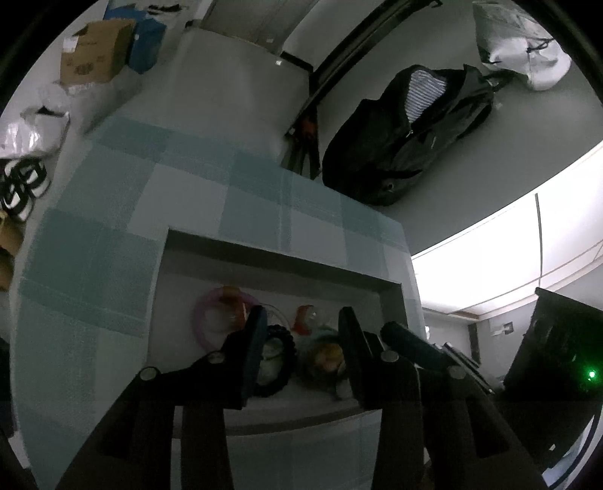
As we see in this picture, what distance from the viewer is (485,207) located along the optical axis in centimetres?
32.4

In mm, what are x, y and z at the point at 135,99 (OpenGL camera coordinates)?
(-684, 650, -604)

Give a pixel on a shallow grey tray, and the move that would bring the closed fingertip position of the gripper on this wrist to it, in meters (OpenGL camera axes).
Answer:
(278, 260), offset (-0.013, 0.033, -0.008)

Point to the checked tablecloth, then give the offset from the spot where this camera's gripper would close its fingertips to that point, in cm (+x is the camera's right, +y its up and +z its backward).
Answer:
(112, 245), offset (-13.3, 4.3, 0.6)

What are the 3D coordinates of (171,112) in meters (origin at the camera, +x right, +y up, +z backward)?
(-0.523, 0.584, -0.696)

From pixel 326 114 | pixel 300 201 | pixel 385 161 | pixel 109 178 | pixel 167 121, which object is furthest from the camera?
pixel 326 114

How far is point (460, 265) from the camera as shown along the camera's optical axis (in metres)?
0.501

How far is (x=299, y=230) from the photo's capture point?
9.18 inches

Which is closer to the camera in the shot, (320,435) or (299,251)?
(320,435)

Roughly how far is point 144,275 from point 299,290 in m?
0.118

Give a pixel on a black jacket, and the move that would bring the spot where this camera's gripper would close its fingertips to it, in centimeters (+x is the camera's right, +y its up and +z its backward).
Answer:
(407, 140), offset (21.1, 26.7, -25.4)

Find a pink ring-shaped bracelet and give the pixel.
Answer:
(200, 320)

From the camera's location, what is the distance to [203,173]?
19.4 centimetres

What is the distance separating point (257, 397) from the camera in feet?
0.462

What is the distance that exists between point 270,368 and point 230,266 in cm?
8.0

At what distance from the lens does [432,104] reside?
331 millimetres

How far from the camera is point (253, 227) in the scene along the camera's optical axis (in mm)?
203

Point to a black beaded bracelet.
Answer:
(280,362)

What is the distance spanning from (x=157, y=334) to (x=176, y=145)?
174 millimetres

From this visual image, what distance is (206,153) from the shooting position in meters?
0.204

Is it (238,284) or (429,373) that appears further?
(238,284)

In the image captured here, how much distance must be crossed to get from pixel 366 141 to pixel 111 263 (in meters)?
0.473
